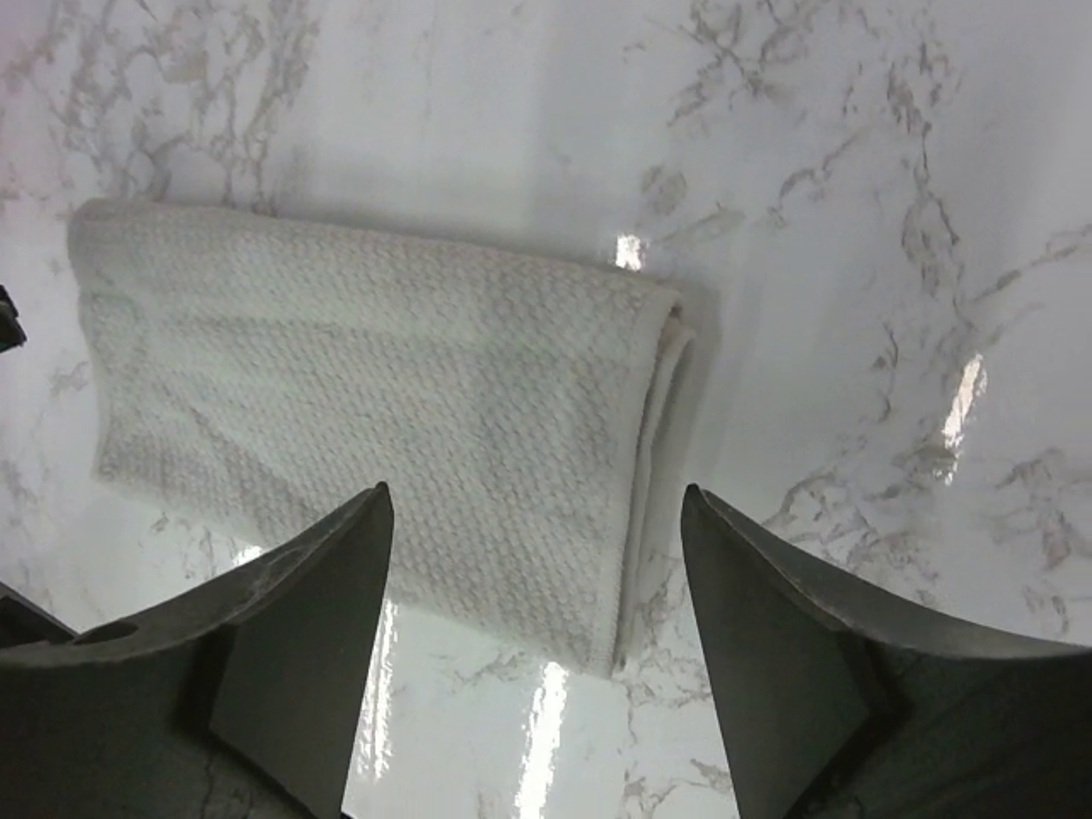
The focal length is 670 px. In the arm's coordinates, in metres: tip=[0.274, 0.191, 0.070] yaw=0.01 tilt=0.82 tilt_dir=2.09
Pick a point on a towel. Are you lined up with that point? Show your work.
Towel: at (285, 365)
Where the gripper would land, going straight down: (606, 461)
Offset right in the image: about -0.119 m
Offset up in the image: about 0.022 m
Image right, in the arm's axes = (cos(yaw), sin(yaw)) = (cos(0.01), sin(0.01)) = (1.000, 0.010)
Image up, in the arm's axes = (-sin(yaw), cos(yaw)) = (-0.010, 1.000)
Move = offset right * image right + offset up * image up = -0.119 * (1.000, 0.010) + 0.022 * (-0.010, 1.000) = (-0.119, 0.021) m
Goal = tip + move = (0.274, 0.191) + (-0.119, 0.021) = (0.155, 0.212) m
Distance to move = sqrt((-0.119)^2 + 0.021^2) = 0.121 m
Lined up (within 0.02 m)? 0.121 >= 0.02, so no
